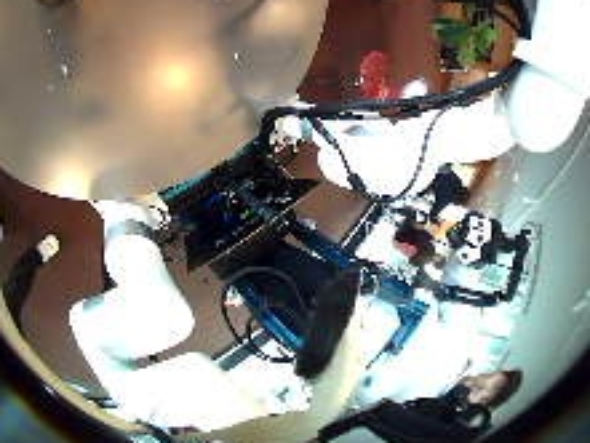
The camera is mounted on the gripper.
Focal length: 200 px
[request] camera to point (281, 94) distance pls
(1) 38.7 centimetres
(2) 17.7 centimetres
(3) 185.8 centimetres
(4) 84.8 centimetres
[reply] (1) 38.7 centimetres
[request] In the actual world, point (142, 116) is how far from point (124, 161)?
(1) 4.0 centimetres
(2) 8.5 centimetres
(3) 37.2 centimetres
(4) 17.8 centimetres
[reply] (2) 8.5 centimetres
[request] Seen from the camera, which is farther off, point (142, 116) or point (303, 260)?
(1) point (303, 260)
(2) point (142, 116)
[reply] (1) point (303, 260)
